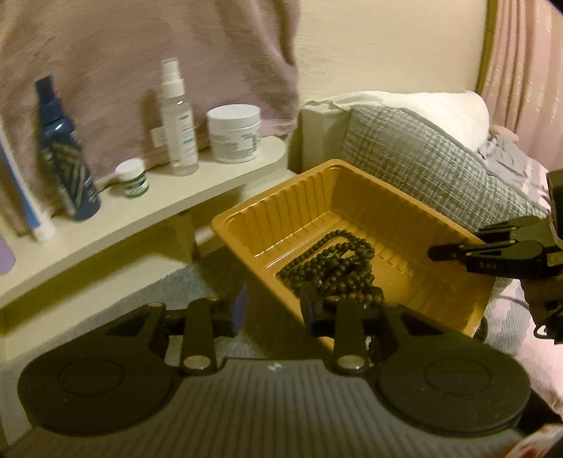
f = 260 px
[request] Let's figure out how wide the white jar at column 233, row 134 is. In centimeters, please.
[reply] approximately 5.8 centimeters
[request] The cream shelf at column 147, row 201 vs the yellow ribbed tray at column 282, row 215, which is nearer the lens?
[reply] the cream shelf
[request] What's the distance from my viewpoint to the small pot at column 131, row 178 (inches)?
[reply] approximately 9.2 inches
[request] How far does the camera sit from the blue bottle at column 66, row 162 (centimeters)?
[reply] approximately 17.9 centimeters
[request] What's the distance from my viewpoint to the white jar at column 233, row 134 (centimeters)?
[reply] approximately 27.3 centimeters
